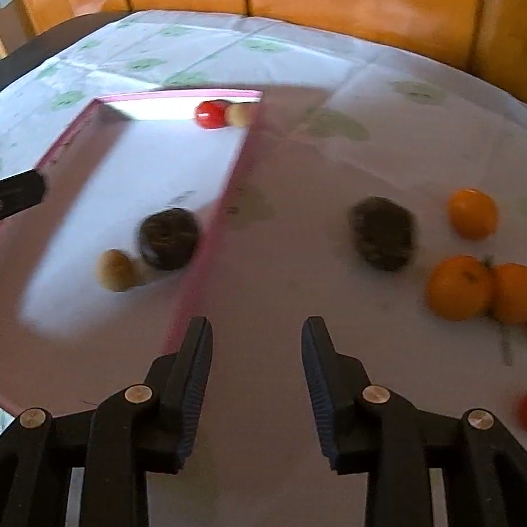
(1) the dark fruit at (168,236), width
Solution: Around 0.037 m, I'd say.
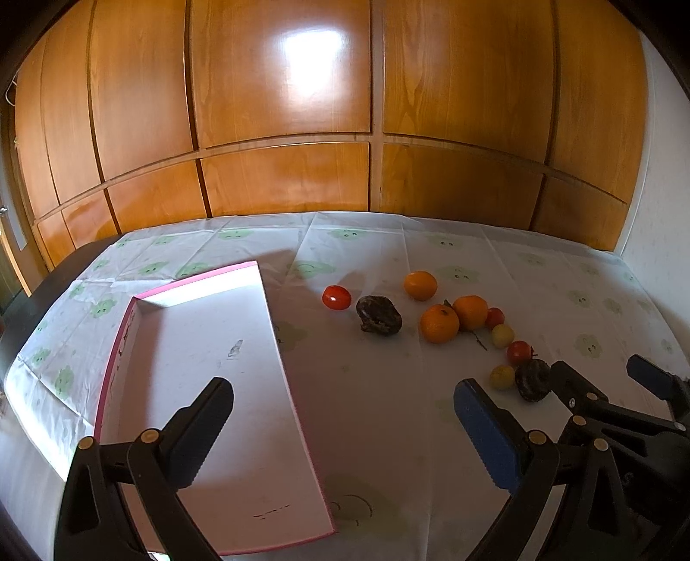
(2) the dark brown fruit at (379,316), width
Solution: Around 0.043 m, I'd say.
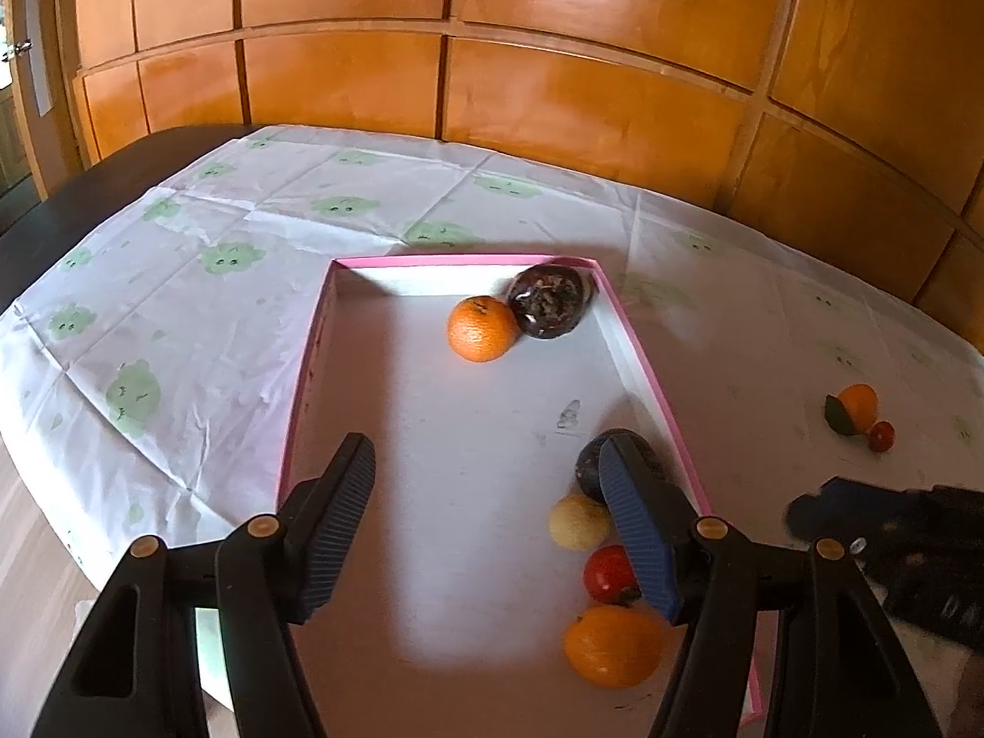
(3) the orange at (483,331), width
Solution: Around 0.039 m, I'd say.
